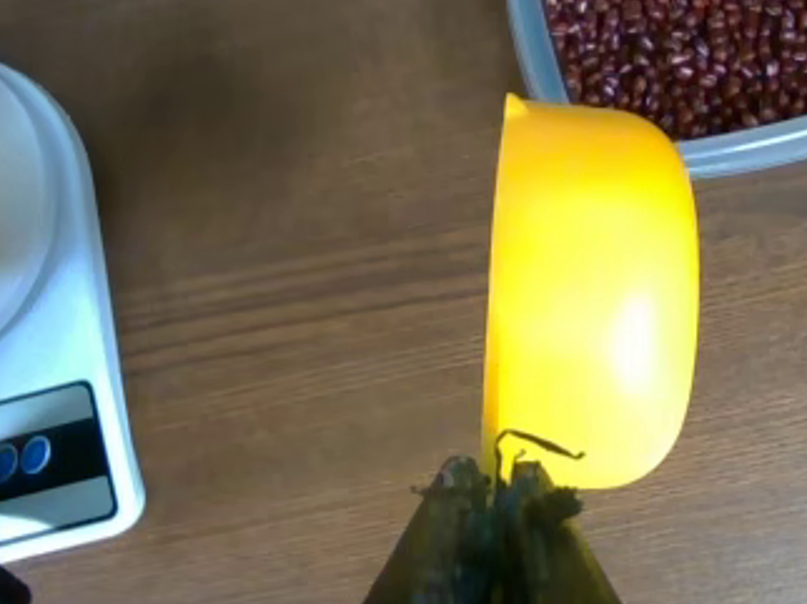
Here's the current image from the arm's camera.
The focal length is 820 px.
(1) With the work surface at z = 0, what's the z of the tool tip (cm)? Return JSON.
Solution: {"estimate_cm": 23.5}
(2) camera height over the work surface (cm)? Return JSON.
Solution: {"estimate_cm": 33.5}
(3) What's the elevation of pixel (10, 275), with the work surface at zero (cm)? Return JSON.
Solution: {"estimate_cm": 3.6}
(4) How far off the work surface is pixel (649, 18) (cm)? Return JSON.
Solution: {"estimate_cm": 4.3}
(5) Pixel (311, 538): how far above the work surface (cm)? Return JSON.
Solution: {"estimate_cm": 0.0}
